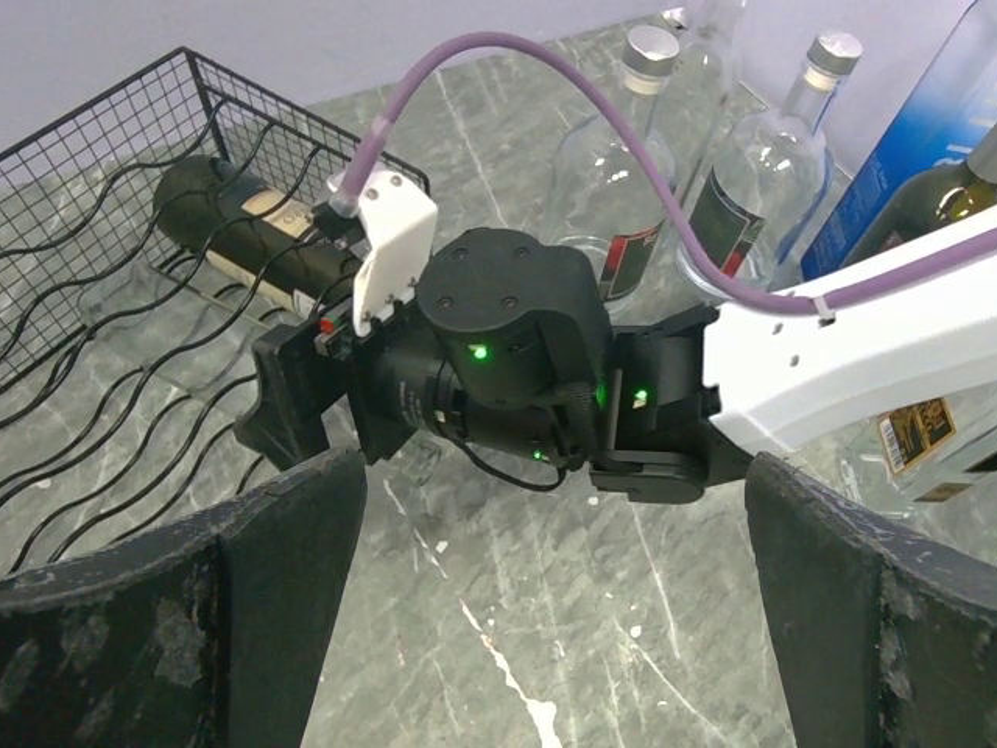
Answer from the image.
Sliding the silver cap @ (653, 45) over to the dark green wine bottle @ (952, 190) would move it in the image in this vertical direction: down.
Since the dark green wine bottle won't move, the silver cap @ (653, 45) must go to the right in the image to meet it.
